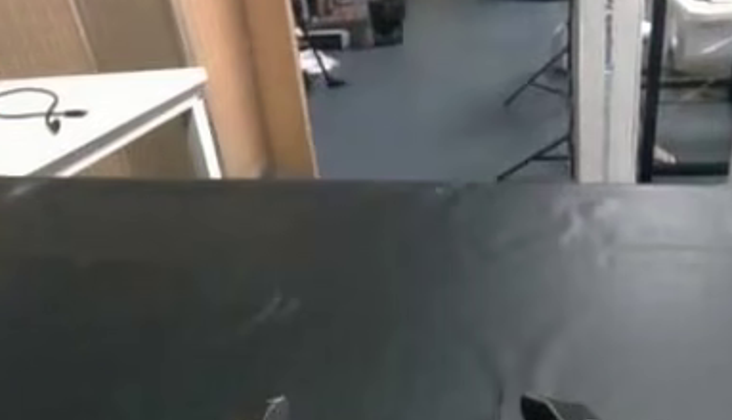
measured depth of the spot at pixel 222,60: 2.34m
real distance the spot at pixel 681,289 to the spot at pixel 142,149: 2.26m
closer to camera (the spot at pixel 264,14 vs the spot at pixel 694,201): the spot at pixel 694,201
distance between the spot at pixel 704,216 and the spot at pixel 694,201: 0.03m
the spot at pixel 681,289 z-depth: 0.44m
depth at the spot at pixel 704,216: 0.52m
